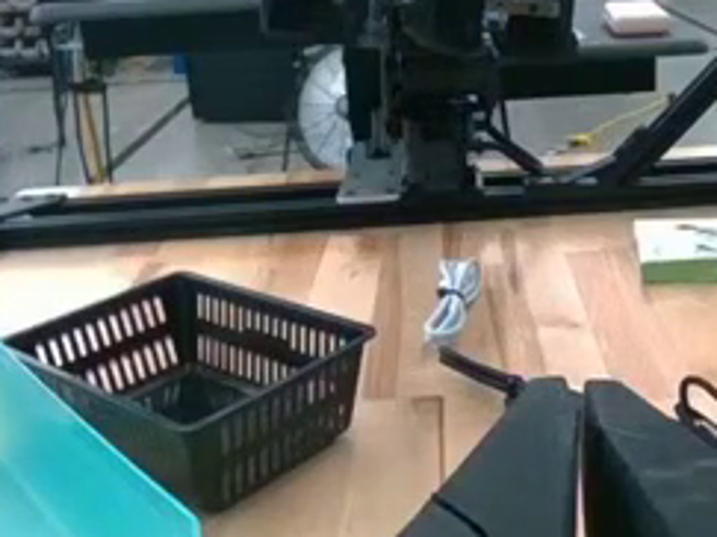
- pixel <367, 28> → pixel <184, 473> length (millimetres): 284
- Distance (pixel <506, 246>, pixel <72, 281>) (millimetres): 396
- far object pixel <506, 246> vs pixel <367, 28>: pixel <506, 246>
- pixel <538, 517> depth from viewpoint (millimetres): 70
- pixel <184, 473> z distance from camera (millimetres): 505
- pixel <72, 281> depth (from camera) (millimetres): 912
